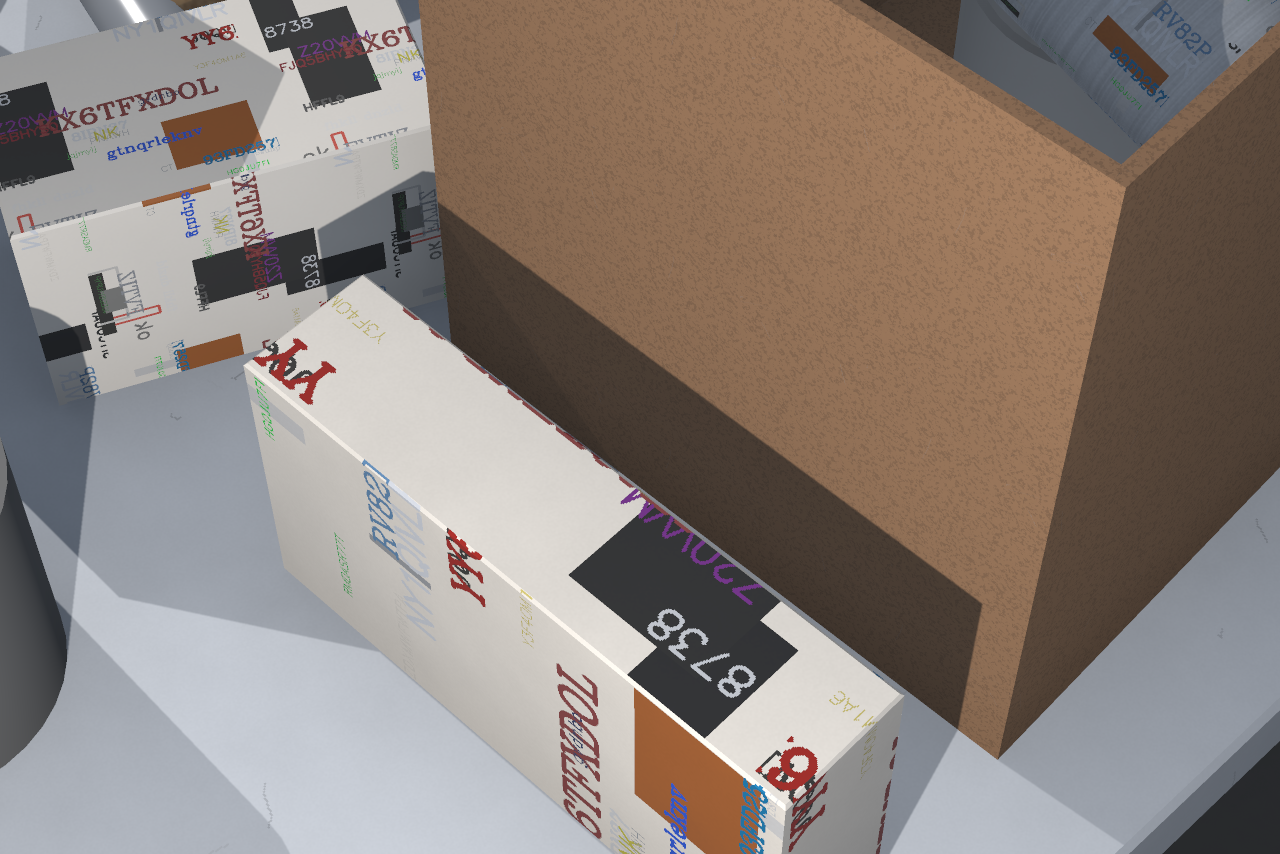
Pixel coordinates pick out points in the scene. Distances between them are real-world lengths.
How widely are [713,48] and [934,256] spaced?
6.6 centimetres

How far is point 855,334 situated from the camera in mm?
590

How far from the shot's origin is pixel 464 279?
2.350 ft

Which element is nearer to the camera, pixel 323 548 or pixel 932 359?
pixel 932 359

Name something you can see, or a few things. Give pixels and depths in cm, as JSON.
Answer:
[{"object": "box", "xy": [560, 600], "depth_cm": 58.9}]

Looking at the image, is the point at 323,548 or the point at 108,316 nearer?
the point at 323,548

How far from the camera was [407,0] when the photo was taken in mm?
832

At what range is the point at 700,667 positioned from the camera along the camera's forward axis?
578mm

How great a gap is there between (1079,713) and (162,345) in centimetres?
27.2

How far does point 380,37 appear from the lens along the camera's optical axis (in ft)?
2.36

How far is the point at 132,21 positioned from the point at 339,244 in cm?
12.2

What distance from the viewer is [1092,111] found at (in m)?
0.71

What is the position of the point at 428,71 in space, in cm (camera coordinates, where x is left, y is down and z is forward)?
(5.4, -9.0, 65.8)

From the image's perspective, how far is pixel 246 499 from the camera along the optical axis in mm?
716

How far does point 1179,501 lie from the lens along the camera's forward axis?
658 mm

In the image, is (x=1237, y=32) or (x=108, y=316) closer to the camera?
(x=1237, y=32)

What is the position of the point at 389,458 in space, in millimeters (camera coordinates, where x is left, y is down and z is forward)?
(59, 7, 612)

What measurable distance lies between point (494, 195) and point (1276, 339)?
0.20 metres
